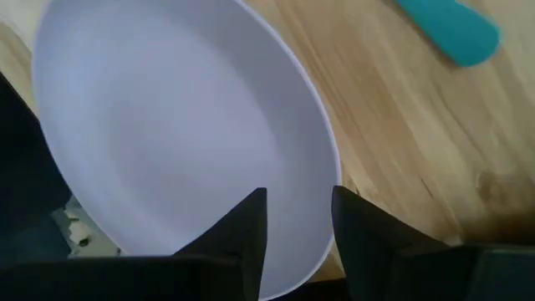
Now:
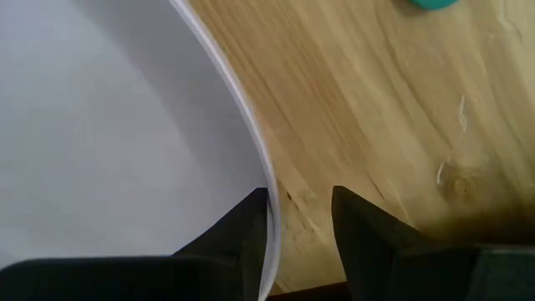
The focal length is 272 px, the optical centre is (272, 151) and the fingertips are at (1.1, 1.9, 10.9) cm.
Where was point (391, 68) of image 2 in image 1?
[439, 102]
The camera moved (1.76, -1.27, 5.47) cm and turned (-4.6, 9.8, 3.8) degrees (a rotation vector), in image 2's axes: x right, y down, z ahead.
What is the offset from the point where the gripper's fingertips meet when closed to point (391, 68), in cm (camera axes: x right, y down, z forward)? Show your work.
Same point in image 1: (439, 102)
Lens distortion: small
Without the rotation = (439, 102) rotated by (4.6, -9.8, -3.8) degrees = (379, 75)
Shift in x = 379 - 391 = -12 px
Pixels from centre = 379 - 272 = 107 px
Depth = (focal length × move right - pixels from centre × move ahead) / shift = (272 × 1.76 - 107 × 5.47) / (-12) = (478.72 - 585.29) / (-12) = -106.57 / (-12) = 8.9 cm
Right of the camera = (x - centre x) × depth / focal length = (391 - 272) × 8.9 / 272 = 3.9 cm
Down from the camera = (y - centre y) × depth / focal length = (68 - 151) × 8.9 / 272 = -2.7 cm
Offset = (right, down, depth) - fingertips = (3.9, -2.7, 8.9) - (1.1, 1.9, 10.9) = (2.8, -4.6, -2.0) cm
Would closing now pinch that exact spot? no
